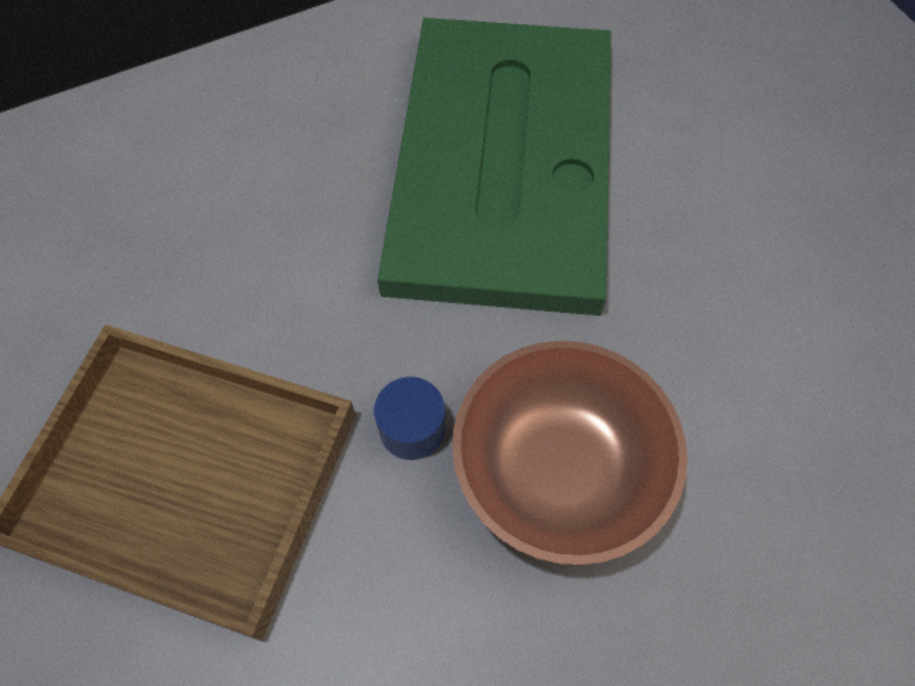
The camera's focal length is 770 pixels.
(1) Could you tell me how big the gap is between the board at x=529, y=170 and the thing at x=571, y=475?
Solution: 0.029 m
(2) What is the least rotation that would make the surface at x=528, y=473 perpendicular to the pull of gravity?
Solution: 0°
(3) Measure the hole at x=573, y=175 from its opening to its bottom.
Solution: 0.004 m
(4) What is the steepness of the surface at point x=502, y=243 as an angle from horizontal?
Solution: 0°
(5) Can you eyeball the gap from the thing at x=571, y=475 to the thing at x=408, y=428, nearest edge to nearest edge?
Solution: 0.006 m
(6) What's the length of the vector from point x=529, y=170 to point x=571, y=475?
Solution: 0.138 m
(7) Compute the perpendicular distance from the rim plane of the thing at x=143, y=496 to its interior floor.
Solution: 0.011 m
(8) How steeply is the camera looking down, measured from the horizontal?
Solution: 63°
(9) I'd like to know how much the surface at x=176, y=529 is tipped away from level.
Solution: 0°
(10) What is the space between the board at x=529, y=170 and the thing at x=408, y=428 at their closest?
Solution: 0.045 m
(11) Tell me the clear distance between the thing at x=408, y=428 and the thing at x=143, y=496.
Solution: 0.010 m
